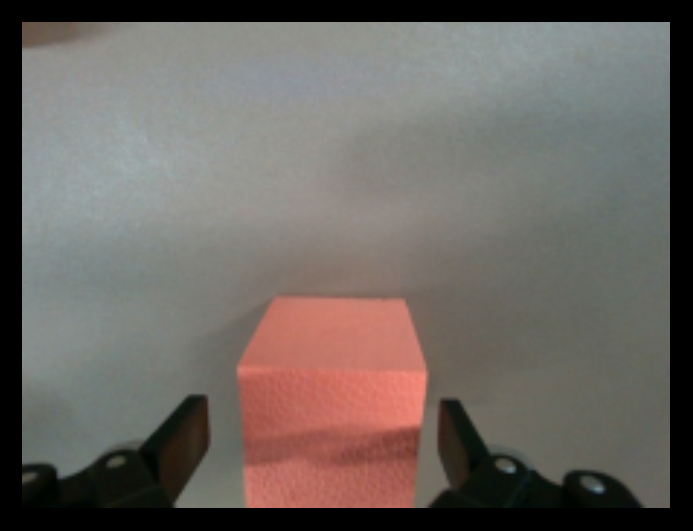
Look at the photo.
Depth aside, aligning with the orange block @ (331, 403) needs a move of 5 millimetres right and 23 millimetres up.
